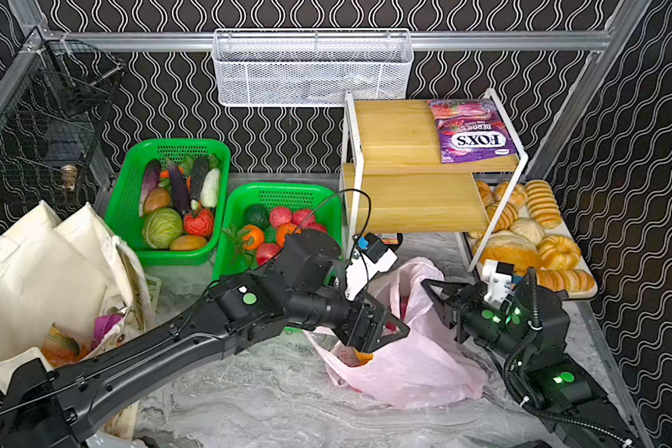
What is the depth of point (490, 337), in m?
0.65
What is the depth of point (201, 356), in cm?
48.9
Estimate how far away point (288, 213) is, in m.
1.08
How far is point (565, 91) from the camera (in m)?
1.06
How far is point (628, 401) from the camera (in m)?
0.91
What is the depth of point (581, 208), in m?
1.07
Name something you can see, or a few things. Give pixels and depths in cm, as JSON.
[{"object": "red tomato", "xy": [199, 222], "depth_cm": 104.8}, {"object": "brown mango", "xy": [180, 242], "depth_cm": 100.9}, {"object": "purple eggplant", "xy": [179, 192], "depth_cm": 113.7}, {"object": "white wooden two-tier shelf", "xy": [410, 166], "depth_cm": 78.7}, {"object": "green cabbage", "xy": [161, 225], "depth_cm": 100.8}, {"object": "purple Fox's berries candy bag", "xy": [469, 129], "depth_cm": 80.2}]
